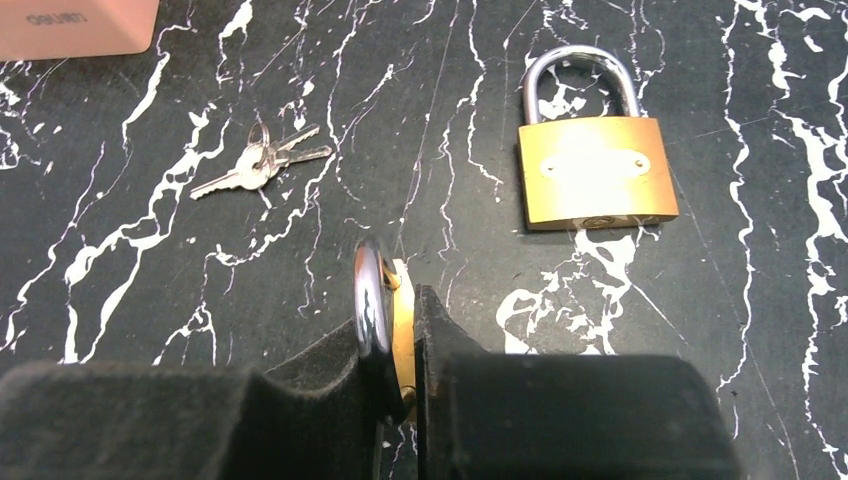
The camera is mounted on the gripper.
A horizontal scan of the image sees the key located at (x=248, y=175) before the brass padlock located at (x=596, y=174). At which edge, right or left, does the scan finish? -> right
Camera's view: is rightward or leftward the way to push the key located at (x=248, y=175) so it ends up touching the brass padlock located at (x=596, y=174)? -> rightward
